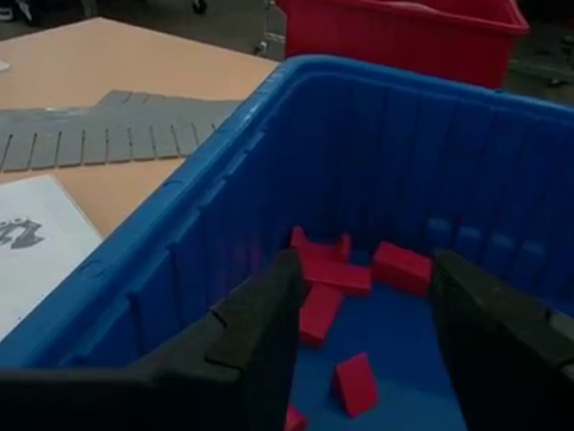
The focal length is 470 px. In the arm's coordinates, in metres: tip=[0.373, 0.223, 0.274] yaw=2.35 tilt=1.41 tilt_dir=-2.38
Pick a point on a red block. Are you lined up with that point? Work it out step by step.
Red block: pixel (400, 266)
Spot straight below the gripper: below the image
Gap right in the image ≈ 0.075 m
Gap up in the image ≈ 0.238 m
Image right, in the arm's axes = (cos(yaw), sin(yaw)) = (cos(2.35), sin(2.35)) = (-0.703, 0.711)
Image up, in the arm's axes = (-sin(yaw), cos(yaw)) = (-0.711, -0.703)
Move = gap right * image right + gap up * image up = 0.075 * (-0.703, 0.711) + 0.238 * (-0.711, -0.703) = (-0.222, -0.114) m
Target = tip + move = (0.373, 0.223) + (-0.222, -0.114) = (0.151, 0.109) m
Distance to move = sqrt((-0.222)^2 + (-0.114)^2) = 0.250 m
Lined up (within 0.02 m)? 0.250 >= 0.02, so no
